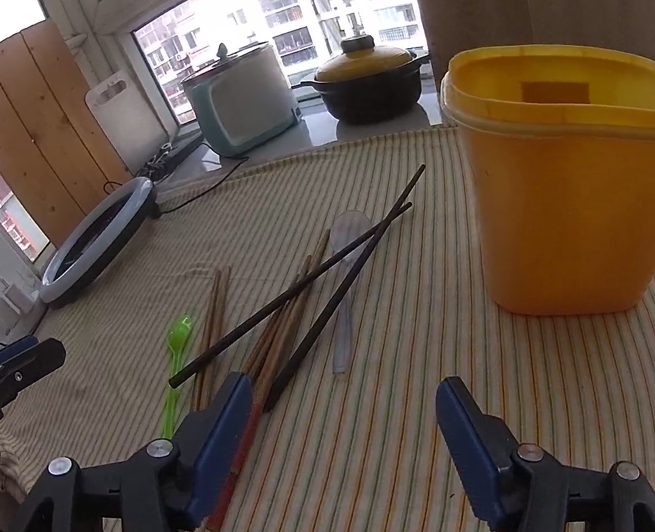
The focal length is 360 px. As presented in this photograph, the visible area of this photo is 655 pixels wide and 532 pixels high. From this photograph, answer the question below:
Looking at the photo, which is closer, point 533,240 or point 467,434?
point 467,434

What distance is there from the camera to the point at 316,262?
303mm

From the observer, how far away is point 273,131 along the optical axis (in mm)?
556

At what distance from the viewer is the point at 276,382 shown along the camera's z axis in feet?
0.736

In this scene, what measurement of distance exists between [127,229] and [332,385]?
1.128ft

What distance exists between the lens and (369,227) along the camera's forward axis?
12.36 inches

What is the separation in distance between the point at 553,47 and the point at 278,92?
0.457 m

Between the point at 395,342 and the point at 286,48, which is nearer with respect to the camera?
the point at 395,342

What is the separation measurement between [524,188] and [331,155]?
1.072 feet

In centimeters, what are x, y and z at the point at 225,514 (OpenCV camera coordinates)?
(-6.2, 14.7, 17.2)

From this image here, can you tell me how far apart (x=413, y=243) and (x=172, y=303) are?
231 millimetres

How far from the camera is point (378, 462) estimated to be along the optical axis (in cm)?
17.3

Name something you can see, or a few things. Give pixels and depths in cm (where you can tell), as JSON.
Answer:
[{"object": "clear spoon", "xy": [343, 340]}, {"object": "empty yellow container", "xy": [577, 181], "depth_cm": 12.1}]

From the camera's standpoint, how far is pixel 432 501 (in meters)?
0.148

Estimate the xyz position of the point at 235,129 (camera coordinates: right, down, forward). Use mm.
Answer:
(-142, -211, 516)

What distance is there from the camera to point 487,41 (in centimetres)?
44.2

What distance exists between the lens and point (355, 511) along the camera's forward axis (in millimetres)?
156

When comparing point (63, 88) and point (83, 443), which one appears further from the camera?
point (63, 88)
